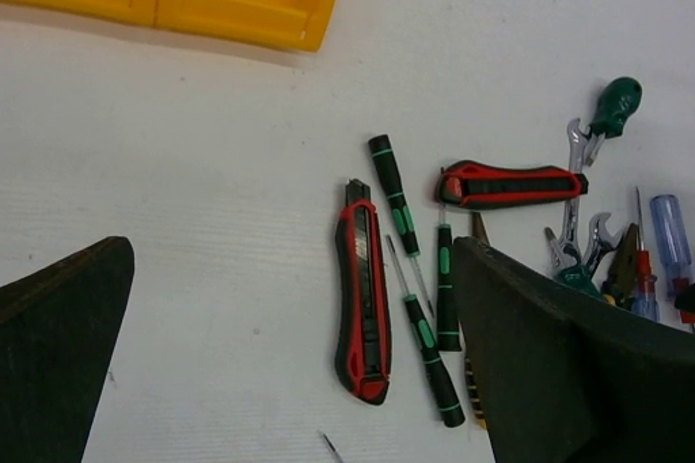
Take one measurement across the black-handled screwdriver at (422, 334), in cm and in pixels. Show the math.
Physical size ~ 14.4 cm
Edge pixels: (386, 237), (456, 425)
Size in pixels = sqrt((456 - 386)**2 + (425 - 237)**2) = 201 px
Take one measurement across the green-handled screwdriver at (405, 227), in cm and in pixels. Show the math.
Physical size ~ 14.5 cm
Edge pixels: (376, 136), (433, 316)
Size in pixels = sqrt((433 - 376)**2 + (316 - 136)**2) = 189 px
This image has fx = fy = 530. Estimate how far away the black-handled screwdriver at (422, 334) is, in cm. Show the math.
Depth = focal length * physical size / size in pixels = 530 * 14.4 / 201 = 38.0 cm
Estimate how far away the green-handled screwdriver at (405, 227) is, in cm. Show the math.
Depth = focal length * physical size / size in pixels = 530 * 14.5 / 189 = 40.7 cm
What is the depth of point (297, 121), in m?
0.406
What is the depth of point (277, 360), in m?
0.361
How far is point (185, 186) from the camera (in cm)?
36.7
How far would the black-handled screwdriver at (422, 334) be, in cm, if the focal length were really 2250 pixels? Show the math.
Depth = focal length * physical size / size in pixels = 2250 * 14.4 / 201 = 161.2 cm
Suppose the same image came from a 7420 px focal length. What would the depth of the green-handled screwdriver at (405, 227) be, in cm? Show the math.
Depth = focal length * physical size / size in pixels = 7420 * 14.5 / 189 = 569.3 cm
